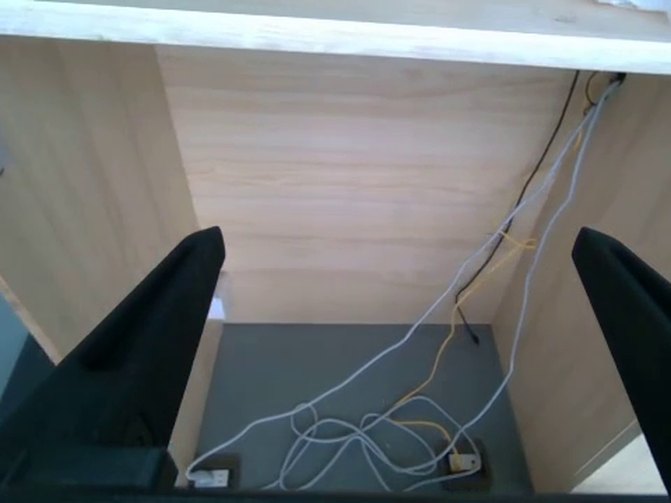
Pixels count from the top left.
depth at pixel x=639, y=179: 67.1 centimeters.
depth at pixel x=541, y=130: 83.4 centimeters.
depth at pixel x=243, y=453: 101.8 centimeters.
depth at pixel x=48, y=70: 49.9 centimeters.
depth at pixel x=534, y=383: 97.8 centimeters.
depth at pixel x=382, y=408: 107.6 centimeters.
